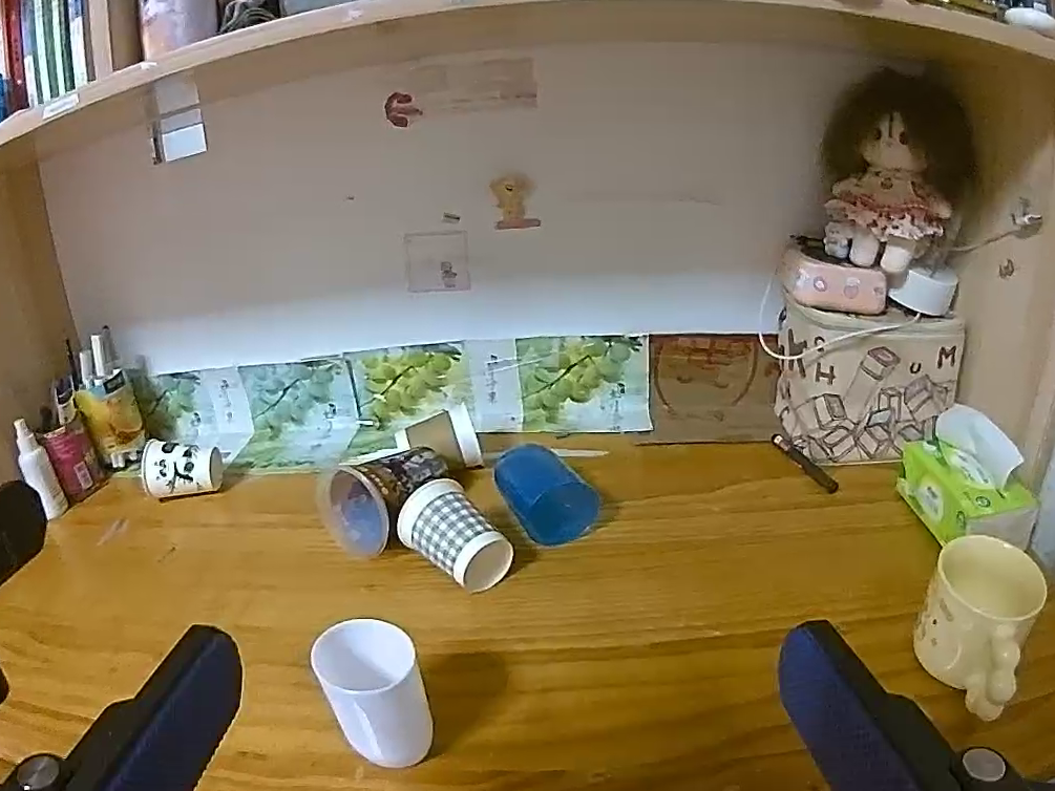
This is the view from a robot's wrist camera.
Width-wise, the blue cup at <552, 503> comes in at 65 millimetres.
The span of the blue cup at <552, 503> along its longest direction is 106 millimetres.
Between the green tissue pack at <949, 488> and the cream mug at <995, 625>, the one that comes first in depth is the cream mug.
The distance between the camera and the blue cup at <552, 503> comes out to 562 millimetres.
